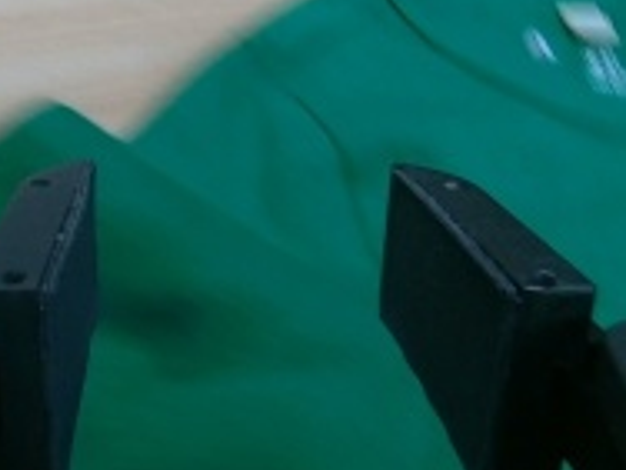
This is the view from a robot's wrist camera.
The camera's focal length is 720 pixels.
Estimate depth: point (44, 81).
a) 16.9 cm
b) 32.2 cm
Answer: a
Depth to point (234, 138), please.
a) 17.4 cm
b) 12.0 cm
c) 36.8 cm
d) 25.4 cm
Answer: a
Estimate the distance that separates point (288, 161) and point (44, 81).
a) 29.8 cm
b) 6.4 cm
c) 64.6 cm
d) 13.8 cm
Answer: b
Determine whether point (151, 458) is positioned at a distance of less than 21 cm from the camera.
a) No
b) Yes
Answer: b
